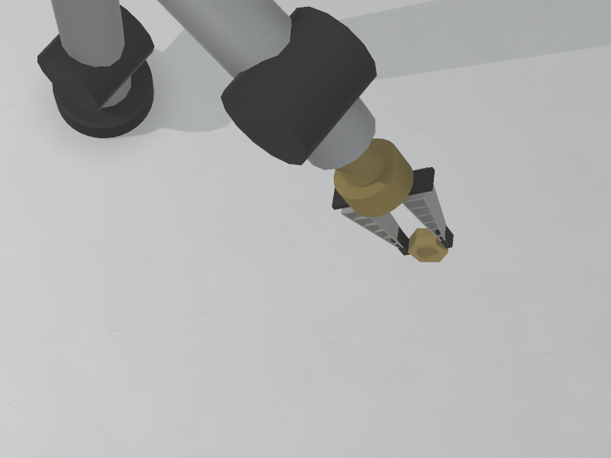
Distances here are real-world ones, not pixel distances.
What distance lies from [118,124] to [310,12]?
474mm

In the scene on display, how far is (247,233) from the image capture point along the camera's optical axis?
1408 millimetres

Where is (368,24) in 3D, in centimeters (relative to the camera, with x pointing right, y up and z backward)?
(7.4, 24.2, -150.3)

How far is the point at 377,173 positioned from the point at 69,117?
0.477m

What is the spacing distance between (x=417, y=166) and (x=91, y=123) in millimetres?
369

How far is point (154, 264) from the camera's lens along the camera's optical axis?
139.1 cm

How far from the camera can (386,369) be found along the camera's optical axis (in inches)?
53.73

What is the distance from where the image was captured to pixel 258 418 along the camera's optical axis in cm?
134.0

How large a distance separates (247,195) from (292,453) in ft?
0.959

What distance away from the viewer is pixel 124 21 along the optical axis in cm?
133.2

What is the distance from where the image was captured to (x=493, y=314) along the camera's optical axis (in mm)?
1391

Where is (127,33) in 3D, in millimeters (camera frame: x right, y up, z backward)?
(-186, 204, -1332)

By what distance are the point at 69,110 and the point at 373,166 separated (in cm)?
47.8

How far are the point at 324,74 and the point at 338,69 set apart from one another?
1.2 cm

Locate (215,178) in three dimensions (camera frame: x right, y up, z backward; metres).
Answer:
(-0.101, 0.057, -1.428)

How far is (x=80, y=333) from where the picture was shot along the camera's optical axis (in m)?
1.361

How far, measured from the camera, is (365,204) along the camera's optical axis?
3.532ft

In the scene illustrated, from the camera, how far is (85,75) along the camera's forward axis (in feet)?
4.307
